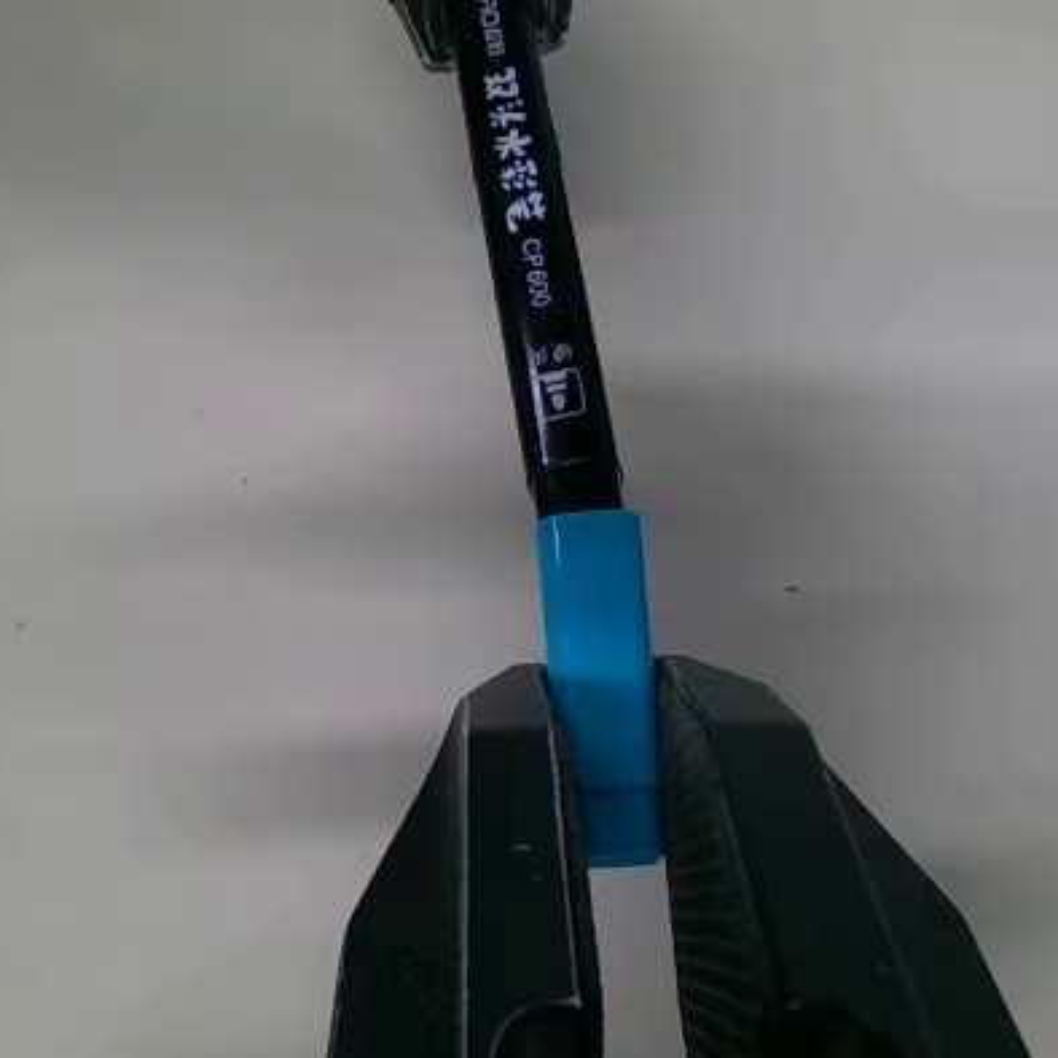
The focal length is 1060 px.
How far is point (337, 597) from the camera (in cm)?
16.4
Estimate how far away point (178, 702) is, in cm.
15.7
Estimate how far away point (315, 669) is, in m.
0.160
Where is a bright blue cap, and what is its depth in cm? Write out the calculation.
Pixel: (589, 551)
Endpoints: (586, 514), (619, 865)
Span in the image = √((619 - 586)² + (865 - 514)²) = 353 px
Real span ≈ 3.2 cm
Distance from the camera = focal length × real span / span in the image = 1060 × 3.2 / 353 = 9.6 cm
